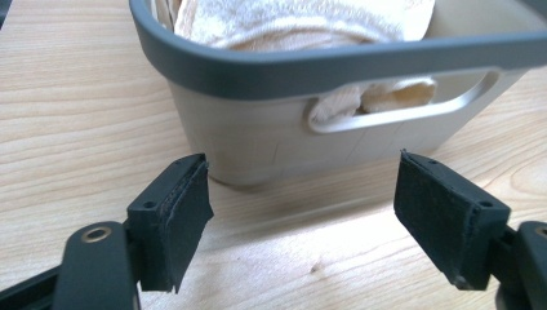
Q: Quick one: depth of the towel seen at (290, 20)?
[A] 103 mm [B] 154 mm
A: A
Q: distance camera the spot at pixel (212, 200)
[A] 219 mm [B] 148 mm [C] 325 mm [D] 100 mm
A: B
Q: need distance the spot at pixel (259, 240) to the towel seen at (290, 20)
[A] 189 mm [B] 100 mm
A: B
